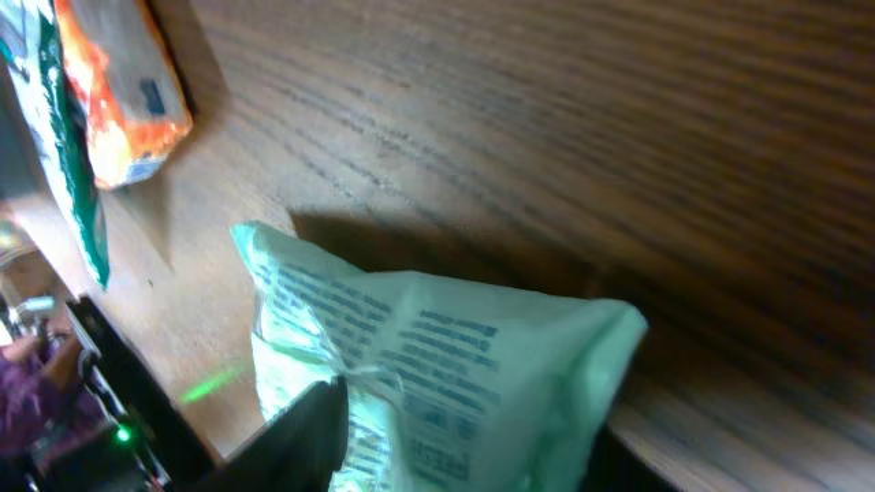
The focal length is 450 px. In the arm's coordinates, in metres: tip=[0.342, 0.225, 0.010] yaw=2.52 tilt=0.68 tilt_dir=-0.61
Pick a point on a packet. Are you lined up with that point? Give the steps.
Packet: pixel (481, 366)
Where the gripper would land if lowered straight down: (432, 407)
Gap right in the image ≈ 0.015 m
Gap up in the image ≈ 0.023 m
Image right, in the arm's axes = (cos(yaw), sin(yaw)) = (cos(2.52), sin(2.52)) = (-0.813, 0.582)
Image up, in the arm's axes = (-sin(yaw), cos(yaw)) = (-0.582, -0.813)
Move = gap right × image right + gap up × image up = 0.015 × (-0.813, 0.582) + 0.023 × (-0.582, -0.813) = (-0.026, -0.010) m
Goal = tip + move = (0.342, 0.225) + (-0.026, -0.010) = (0.316, 0.215) m
Length of the move = √((-0.026)² + (-0.010)²) = 0.028 m
Lined up (within 0.02 m)? 0.028 ≥ 0.02, so no
